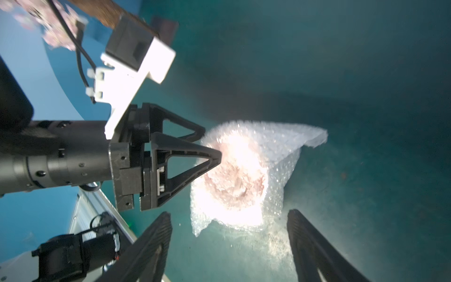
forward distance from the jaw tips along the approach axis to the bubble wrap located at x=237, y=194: 66 millimetres.
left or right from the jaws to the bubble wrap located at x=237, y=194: Right.
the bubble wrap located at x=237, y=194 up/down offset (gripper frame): Down: 40 millimetres.
